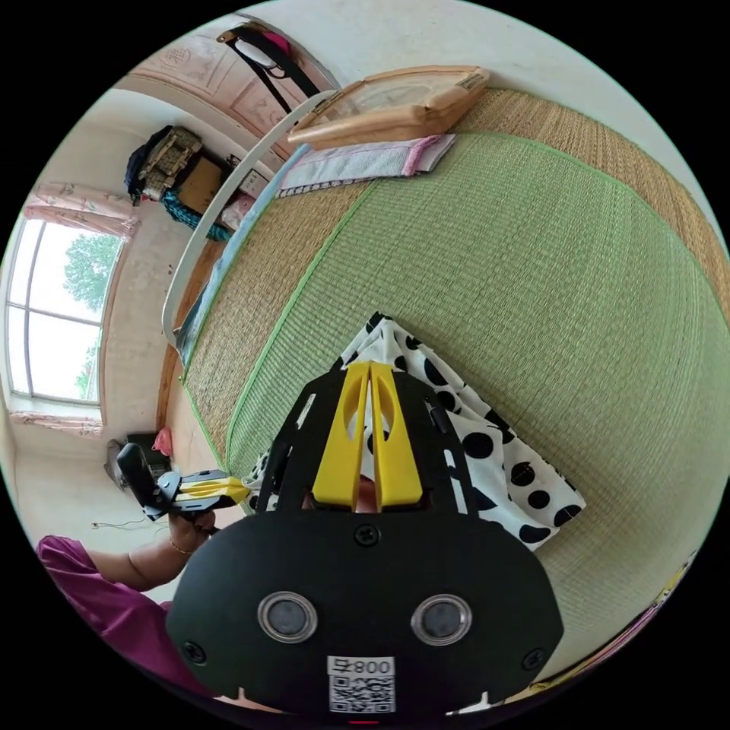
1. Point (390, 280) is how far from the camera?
21.7cm
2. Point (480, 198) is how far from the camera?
17.0cm
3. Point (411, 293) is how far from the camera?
20.5cm
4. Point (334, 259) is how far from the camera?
25.4cm
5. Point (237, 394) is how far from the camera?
32.6cm
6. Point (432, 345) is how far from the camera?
19.2cm
